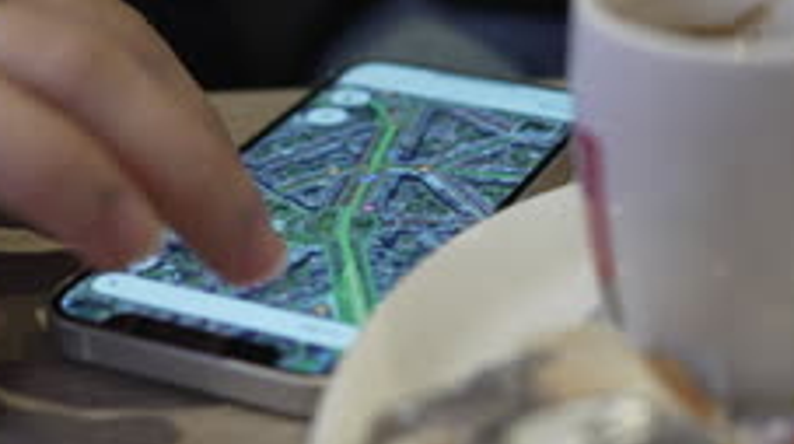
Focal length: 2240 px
Q: What's the depth of the smartphone in this frame?
a. 389 centimeters b. 196 centimeters c. 50 centimeters d. 99 centimeters
A: c
Q: Estimate the distance between the camera and the coffee cup rim.
a. 71 centimeters b. 38 centimeters
A: b
Q: Could you estimate how far the white coffee cup is from the camera?
a. 11 centimeters b. 38 centimeters c. 20 centimeters
A: b
